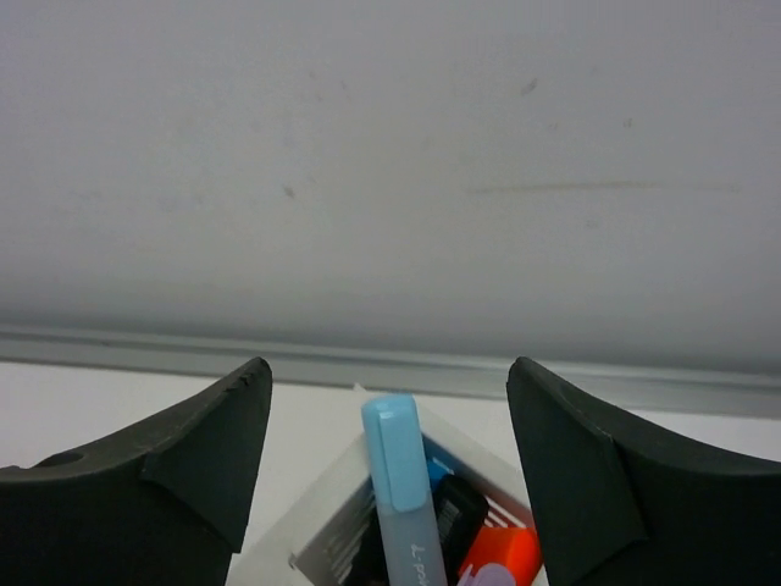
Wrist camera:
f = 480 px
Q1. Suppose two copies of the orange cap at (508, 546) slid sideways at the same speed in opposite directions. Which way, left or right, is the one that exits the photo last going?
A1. left

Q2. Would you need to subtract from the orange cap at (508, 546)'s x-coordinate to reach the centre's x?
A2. yes

